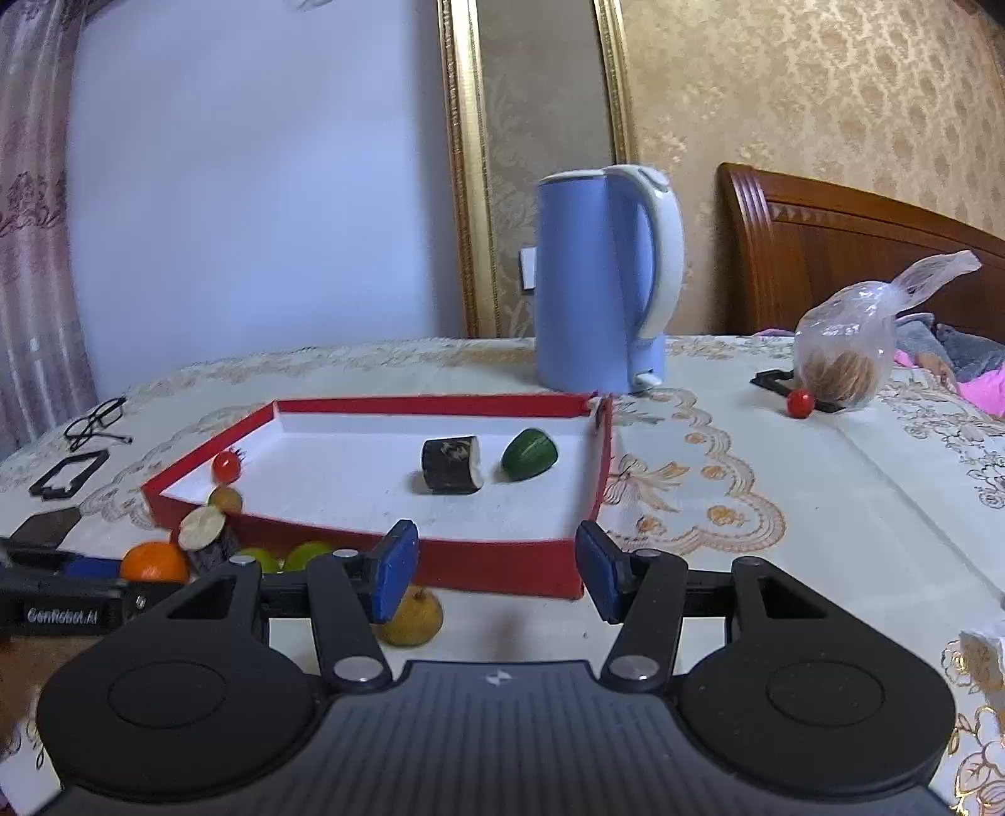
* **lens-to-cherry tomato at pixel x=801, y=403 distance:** 0.37m
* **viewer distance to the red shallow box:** 0.35m
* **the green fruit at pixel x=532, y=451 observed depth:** 0.31m
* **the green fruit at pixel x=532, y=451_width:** 0.04m
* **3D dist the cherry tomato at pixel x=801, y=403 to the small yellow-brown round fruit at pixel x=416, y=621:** 0.38m
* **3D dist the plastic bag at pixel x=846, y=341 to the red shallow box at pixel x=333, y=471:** 0.46m
